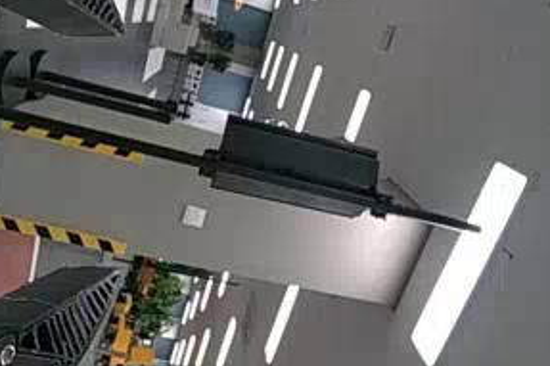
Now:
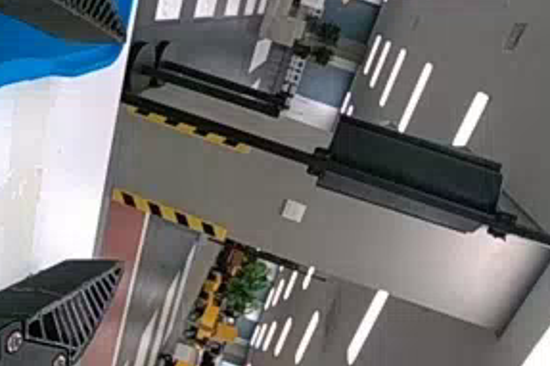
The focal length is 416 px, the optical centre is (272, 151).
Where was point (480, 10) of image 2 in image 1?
[358, 15]
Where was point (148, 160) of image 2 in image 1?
[30, 178]
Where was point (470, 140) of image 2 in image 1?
[359, 134]
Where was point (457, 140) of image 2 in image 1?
[347, 135]
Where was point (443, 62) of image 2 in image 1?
[330, 63]
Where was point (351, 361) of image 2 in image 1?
[270, 359]
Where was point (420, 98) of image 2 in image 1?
[313, 99]
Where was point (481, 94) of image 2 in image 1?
[365, 92]
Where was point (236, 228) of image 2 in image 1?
[136, 241]
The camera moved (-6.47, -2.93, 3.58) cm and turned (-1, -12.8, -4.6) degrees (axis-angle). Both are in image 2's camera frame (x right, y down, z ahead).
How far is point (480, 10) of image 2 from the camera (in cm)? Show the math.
Match in image 1: (358, 15)
Lens distortion: small
With the camera's turn undone = (358, 15) rotated by (1, 12.8, 4.6) degrees = (475, 8)
Disparity in x = 475 - 480 = -5 px, too small to triangulate
Depth ≈ 491.6 cm
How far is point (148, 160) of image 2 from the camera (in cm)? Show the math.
Match in image 1: (30, 178)
Lens distortion: small
With the camera's turn undone = (30, 178) rotated by (1, 12.8, 4.6) degrees = (141, 154)
Disparity in x = 141 - 148 = -7 px, too small to triangulate
Depth ≈ 255.0 cm
